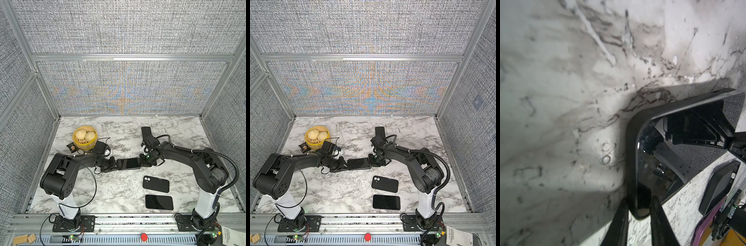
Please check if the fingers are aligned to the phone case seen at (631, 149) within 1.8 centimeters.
No.
